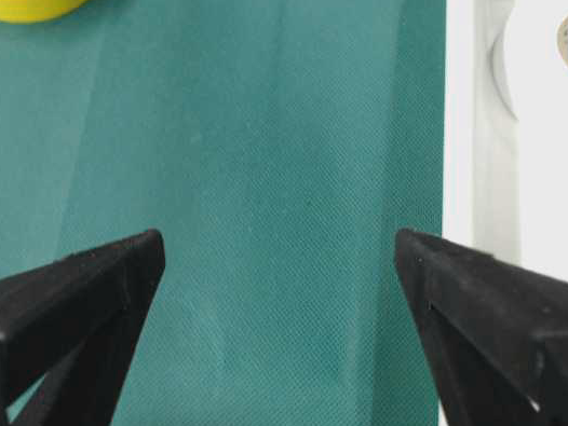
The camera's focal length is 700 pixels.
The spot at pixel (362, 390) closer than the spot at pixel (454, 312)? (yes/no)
no
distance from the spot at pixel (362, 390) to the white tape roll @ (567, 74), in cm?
14.5 centimeters
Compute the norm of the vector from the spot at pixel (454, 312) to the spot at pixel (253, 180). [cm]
16.4 centimeters
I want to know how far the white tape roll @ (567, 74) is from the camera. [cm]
27.4 centimeters
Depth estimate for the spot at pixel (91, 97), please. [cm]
28.0 centimeters
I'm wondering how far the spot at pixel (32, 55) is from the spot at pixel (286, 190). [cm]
11.7 centimeters
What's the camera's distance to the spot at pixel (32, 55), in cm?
28.4 centimeters
